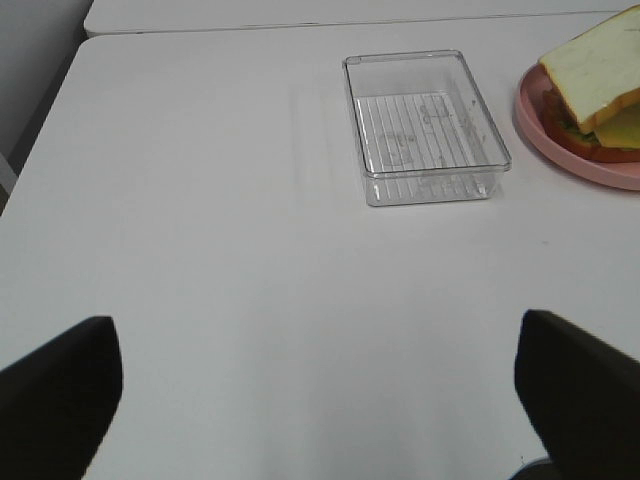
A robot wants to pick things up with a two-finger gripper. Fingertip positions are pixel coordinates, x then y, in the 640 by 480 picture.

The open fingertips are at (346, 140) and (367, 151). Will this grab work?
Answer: No

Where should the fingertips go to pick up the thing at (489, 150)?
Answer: [[451, 129], [499, 125]]

